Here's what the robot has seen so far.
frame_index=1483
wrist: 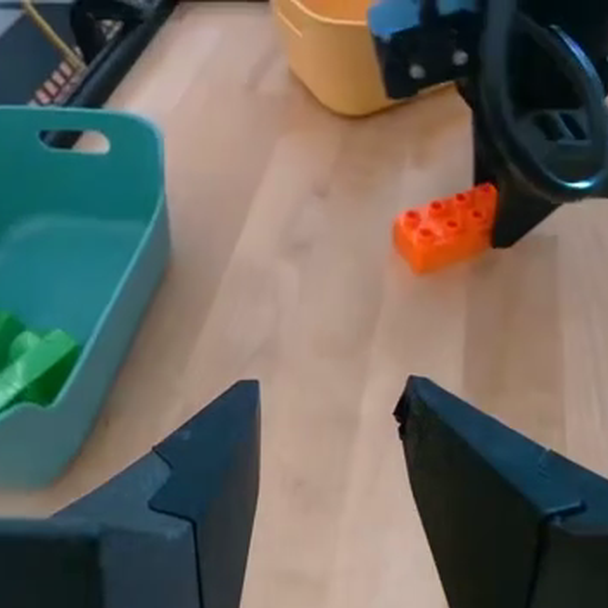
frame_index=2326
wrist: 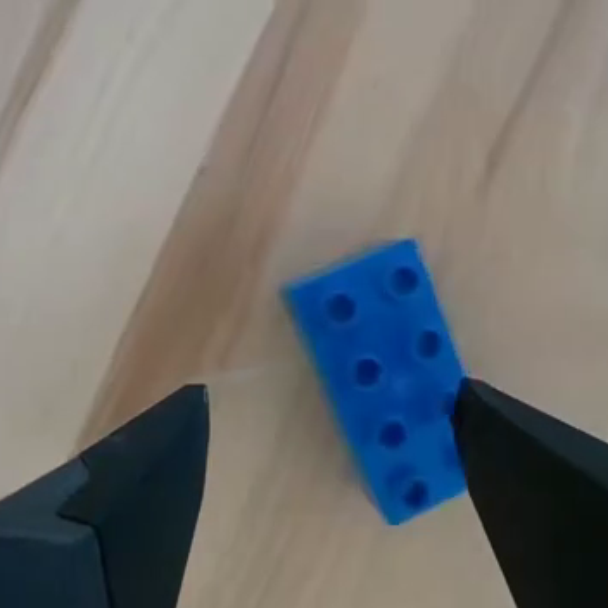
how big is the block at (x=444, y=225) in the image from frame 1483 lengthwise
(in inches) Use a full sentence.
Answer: At full length, the block at (x=444, y=225) in the image from frame 1483 measures close to 2.2 in.
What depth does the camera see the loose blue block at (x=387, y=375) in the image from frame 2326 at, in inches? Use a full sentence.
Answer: From the lens, the loose blue block at (x=387, y=375) in the image from frame 2326 is about 5.3 in away.
